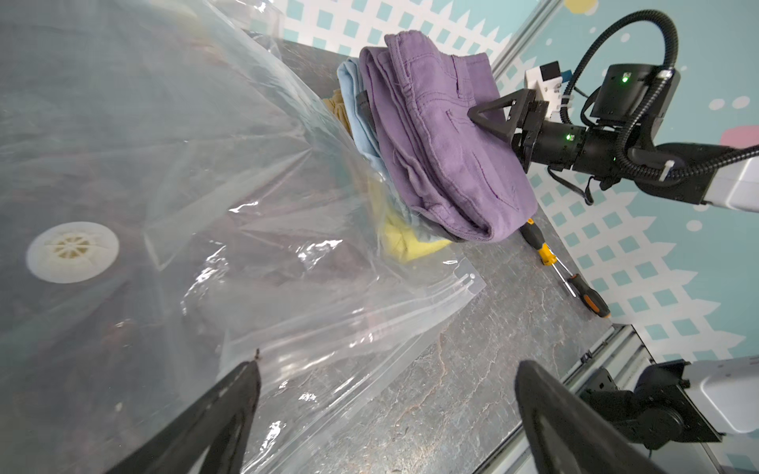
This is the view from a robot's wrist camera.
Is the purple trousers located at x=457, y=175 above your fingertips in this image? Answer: Yes.
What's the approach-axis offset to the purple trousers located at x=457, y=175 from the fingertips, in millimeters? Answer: 224 mm.
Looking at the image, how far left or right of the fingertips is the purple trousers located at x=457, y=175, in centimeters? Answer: Right: 8.2 cm.
